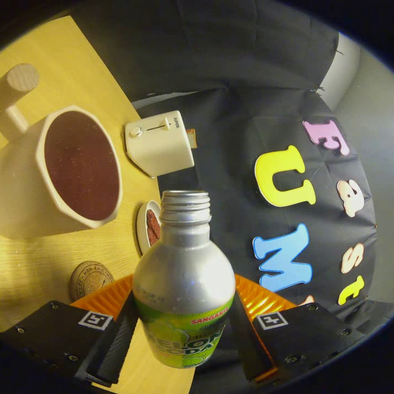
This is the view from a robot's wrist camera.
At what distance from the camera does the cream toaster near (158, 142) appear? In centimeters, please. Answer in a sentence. The camera sees the cream toaster near (158, 142) at a depth of 39.5 cm.
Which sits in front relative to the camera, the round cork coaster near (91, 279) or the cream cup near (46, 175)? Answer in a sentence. Of the round cork coaster near (91, 279) and the cream cup near (46, 175), the lower depth value goes to the cream cup.
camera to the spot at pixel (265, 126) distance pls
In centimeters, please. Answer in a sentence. The z-distance from the camera to the spot at pixel (265, 126) is 84.7 cm.
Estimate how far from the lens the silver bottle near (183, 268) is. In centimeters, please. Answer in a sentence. Along the camera's viewing axis, the silver bottle near (183, 268) is 8.6 cm out.
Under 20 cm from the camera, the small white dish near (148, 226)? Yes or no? No.
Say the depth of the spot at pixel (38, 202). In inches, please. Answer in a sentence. From the lens, the spot at pixel (38, 202) is about 2.1 in away.
